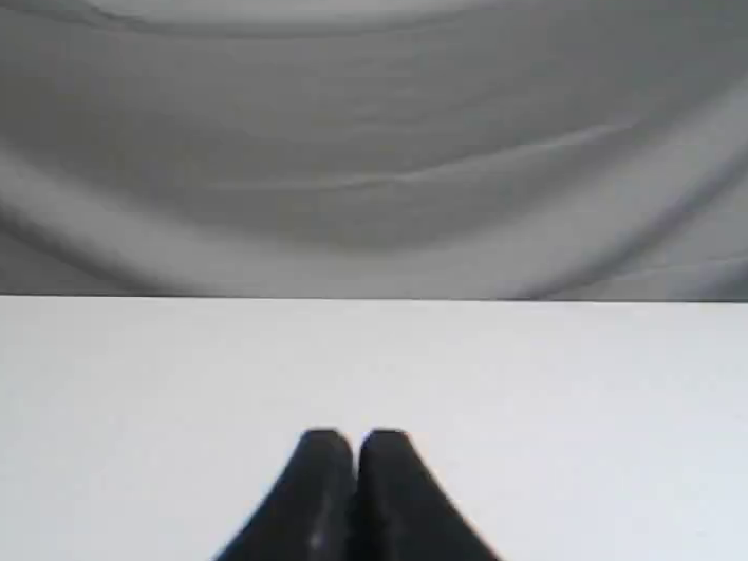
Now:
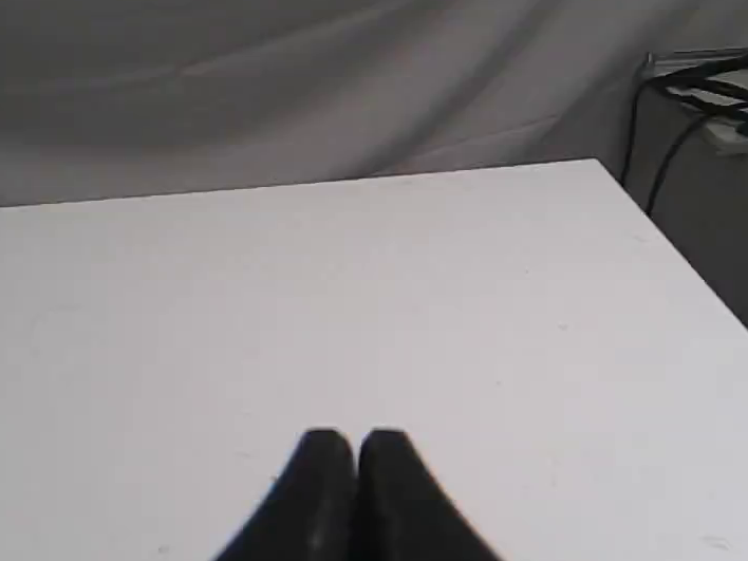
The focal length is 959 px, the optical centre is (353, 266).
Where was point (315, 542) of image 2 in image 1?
on the gripper
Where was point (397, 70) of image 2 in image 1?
[605, 190]
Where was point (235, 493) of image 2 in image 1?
out of view
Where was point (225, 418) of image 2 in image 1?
hidden
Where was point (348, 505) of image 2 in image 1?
on the gripper
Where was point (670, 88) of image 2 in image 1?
out of view
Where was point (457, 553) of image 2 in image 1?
on the gripper
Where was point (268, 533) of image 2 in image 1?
on the gripper
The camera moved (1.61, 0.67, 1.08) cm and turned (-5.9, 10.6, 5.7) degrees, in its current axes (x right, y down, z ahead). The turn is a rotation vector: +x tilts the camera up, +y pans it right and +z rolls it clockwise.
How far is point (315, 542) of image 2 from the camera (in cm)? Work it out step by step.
In image 1: it moves with the camera, so can't triangulate
Depth: about 8.6 cm
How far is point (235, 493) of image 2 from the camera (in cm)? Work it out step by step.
In image 1: out of view, so can't triangulate
Depth: about 41.2 cm
